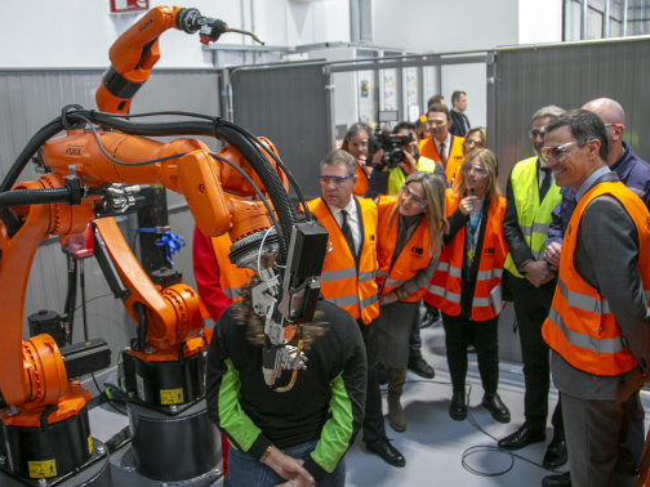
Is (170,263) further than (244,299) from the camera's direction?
Yes

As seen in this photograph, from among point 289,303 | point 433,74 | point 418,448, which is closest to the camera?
point 289,303

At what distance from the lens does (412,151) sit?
5145 millimetres

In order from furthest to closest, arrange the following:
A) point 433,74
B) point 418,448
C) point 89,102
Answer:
1. point 433,74
2. point 89,102
3. point 418,448

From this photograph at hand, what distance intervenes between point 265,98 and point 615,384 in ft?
12.7

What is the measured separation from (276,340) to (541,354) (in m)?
2.67

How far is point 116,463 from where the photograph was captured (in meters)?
3.82

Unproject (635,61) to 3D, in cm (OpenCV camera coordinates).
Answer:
(192, -113, 421)

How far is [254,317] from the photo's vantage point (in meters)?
2.16

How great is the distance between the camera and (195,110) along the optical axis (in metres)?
5.46

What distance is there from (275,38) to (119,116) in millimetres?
6563

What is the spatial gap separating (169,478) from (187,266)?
85.7 inches

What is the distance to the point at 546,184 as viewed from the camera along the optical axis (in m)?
3.76

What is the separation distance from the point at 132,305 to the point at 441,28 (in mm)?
7926

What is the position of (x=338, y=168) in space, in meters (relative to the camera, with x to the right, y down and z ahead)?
(0.07, -0.38, 3.40)

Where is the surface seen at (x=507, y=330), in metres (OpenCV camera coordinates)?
(1.34, 0.64, 4.97)

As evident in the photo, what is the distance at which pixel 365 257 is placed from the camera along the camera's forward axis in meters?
3.55

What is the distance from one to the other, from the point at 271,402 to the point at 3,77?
3.00 m

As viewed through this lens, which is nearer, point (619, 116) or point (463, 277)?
point (619, 116)

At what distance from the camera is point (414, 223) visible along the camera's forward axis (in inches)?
152

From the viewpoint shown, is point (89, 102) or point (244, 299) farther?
point (89, 102)

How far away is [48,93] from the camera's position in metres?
4.37

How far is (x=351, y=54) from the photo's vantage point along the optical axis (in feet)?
26.5
